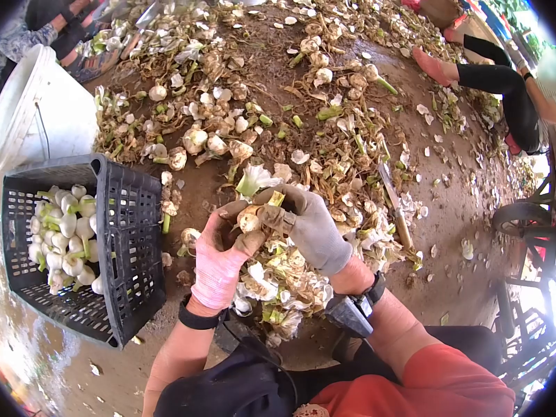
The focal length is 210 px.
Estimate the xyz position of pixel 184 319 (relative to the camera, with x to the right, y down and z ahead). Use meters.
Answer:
(-0.118, 0.143, 0.227)

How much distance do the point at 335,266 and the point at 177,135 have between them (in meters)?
0.439

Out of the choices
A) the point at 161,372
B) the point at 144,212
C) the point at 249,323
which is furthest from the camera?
the point at 249,323

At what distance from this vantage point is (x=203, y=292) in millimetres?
230

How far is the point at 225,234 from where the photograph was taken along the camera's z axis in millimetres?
281

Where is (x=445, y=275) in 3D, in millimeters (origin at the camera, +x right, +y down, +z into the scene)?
(613, 246, 570)

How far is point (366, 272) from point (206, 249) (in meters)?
0.206

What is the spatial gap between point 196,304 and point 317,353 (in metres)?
0.432

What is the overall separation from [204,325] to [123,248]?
0.184 meters

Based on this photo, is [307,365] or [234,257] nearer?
[234,257]

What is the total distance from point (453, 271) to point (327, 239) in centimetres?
71.9

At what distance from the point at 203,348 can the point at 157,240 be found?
28.4 centimetres

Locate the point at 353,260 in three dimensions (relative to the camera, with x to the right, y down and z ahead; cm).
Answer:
(9.5, 6.5, 25.0)

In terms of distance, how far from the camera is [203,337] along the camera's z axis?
0.235 meters

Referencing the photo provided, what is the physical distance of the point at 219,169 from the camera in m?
0.460

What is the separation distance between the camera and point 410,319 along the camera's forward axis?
0.245 metres

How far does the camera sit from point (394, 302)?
0.253 metres

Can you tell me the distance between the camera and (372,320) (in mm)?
248

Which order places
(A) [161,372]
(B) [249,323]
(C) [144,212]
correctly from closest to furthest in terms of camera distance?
(A) [161,372]
(C) [144,212]
(B) [249,323]

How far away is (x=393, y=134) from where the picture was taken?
0.534 metres

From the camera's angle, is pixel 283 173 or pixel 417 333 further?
pixel 283 173

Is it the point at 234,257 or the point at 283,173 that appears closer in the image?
the point at 234,257

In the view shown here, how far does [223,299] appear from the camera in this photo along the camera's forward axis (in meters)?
0.239
